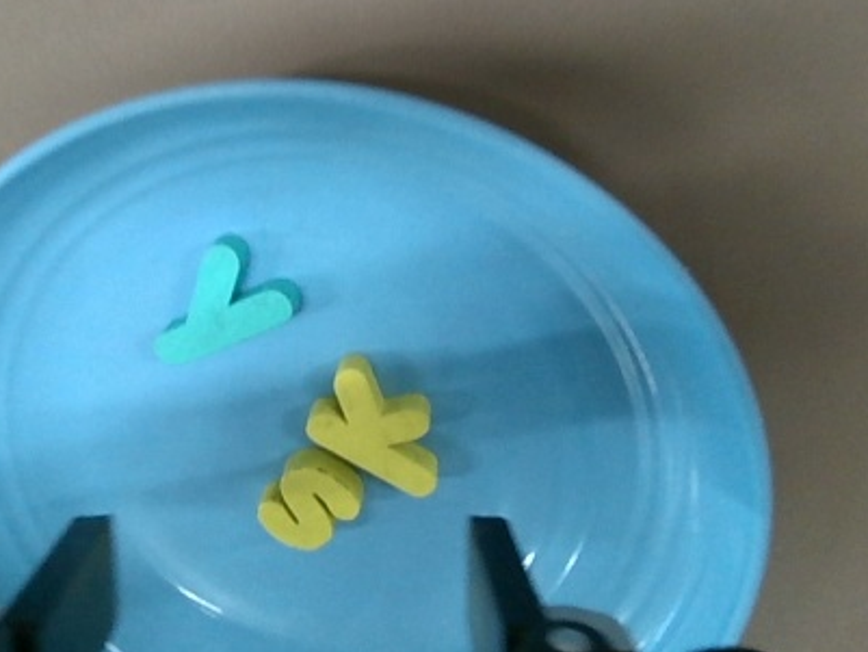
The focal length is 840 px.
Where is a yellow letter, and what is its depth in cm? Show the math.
Pixel: (319, 490)
Endpoints: (281, 539), (343, 461)
Size in the image = √((343 − 281)² + (539 − 461)²) = 100 px
True size ≈ 2.5 cm
Depth = focal length × true size / size in the image = 840 × 2.5 / 100 = 21.0 cm
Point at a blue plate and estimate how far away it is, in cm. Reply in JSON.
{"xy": [449, 252], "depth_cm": 17.9}
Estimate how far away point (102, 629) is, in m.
0.15
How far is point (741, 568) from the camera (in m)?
0.18
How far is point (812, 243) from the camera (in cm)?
17.6
